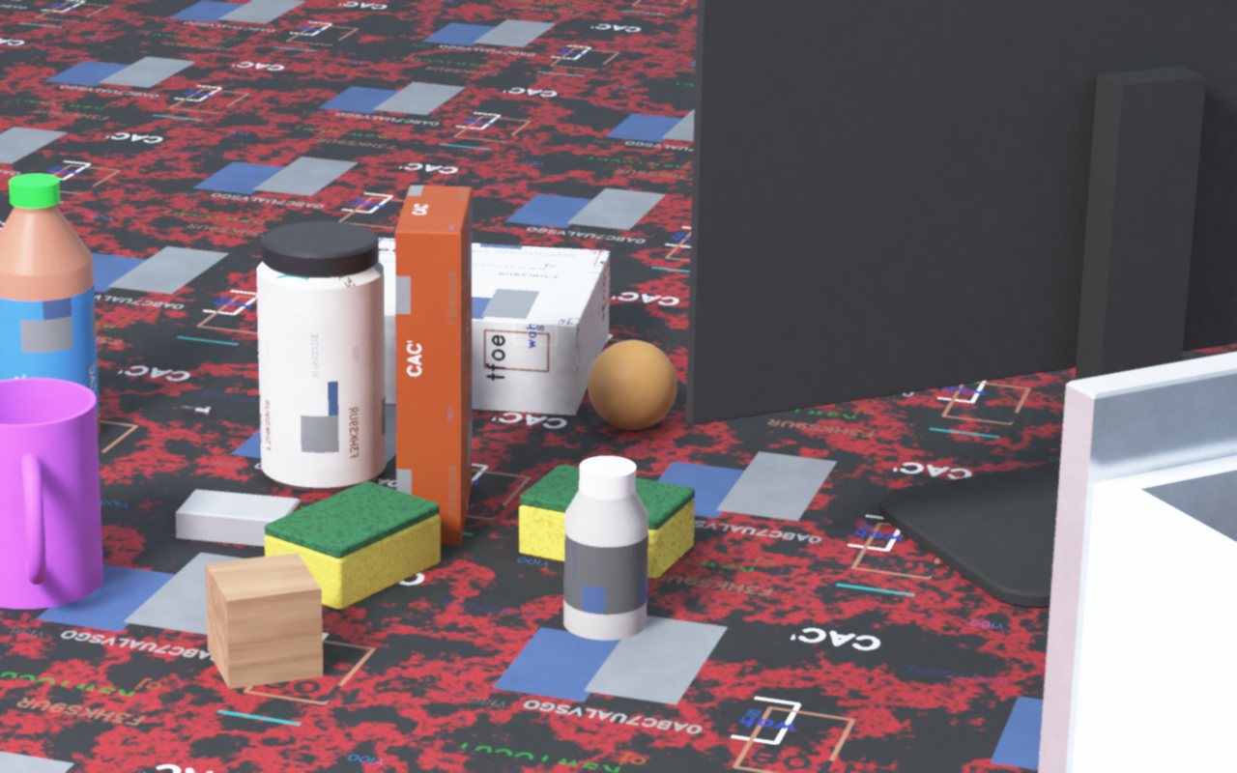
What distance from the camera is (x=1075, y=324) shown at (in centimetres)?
176.2

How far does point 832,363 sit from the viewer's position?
1.699m

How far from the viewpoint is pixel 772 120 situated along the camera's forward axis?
163.3 cm

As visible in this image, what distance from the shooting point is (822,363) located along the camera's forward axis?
1697 mm

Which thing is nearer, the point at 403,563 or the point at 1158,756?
the point at 1158,756

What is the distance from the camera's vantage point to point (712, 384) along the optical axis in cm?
167.0

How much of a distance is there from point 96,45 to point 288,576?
4.512 feet

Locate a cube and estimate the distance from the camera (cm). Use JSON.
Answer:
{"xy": [264, 620], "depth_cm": 159.5}

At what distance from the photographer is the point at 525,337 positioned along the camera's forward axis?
197.4 centimetres

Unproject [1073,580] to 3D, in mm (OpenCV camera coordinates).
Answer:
(117, 50, 800)

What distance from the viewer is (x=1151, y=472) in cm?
79.6

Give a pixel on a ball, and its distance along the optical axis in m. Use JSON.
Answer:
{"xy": [632, 385], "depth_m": 1.933}

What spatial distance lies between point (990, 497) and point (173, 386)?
54.9 centimetres

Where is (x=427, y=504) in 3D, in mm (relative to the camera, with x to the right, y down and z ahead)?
(-108, 67, 1744)

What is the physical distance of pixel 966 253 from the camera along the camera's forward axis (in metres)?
1.714

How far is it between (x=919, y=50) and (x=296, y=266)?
0.395m

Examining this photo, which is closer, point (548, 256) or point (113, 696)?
point (113, 696)

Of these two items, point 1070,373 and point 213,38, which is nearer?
point 1070,373

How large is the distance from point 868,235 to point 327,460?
1.217 feet
